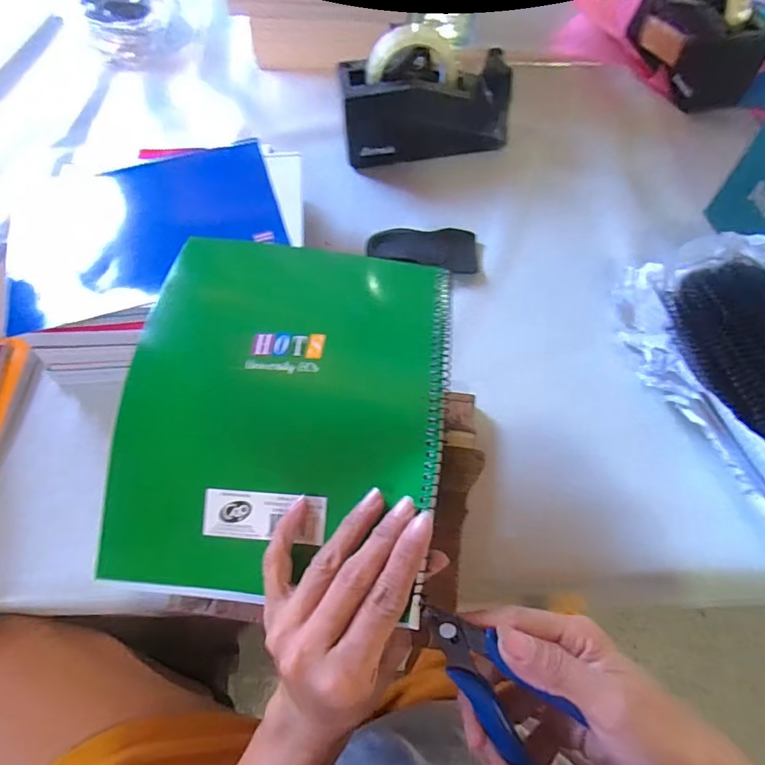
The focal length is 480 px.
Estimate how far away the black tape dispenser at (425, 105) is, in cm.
56.5
